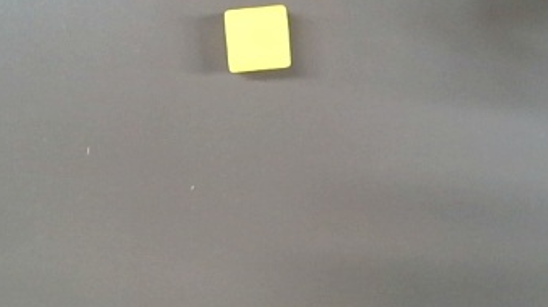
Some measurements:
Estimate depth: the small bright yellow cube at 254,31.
49.3 cm

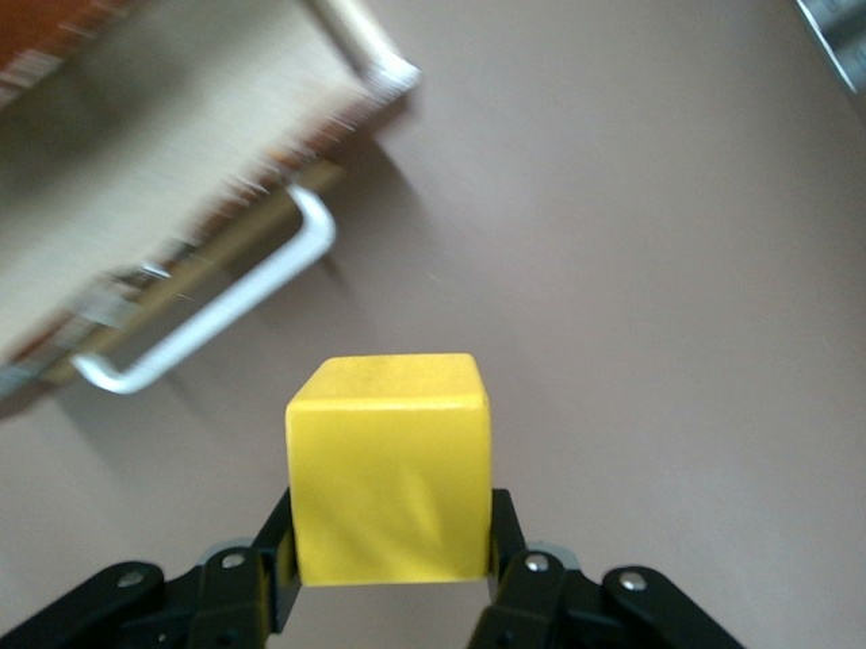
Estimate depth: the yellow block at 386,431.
12.4 cm

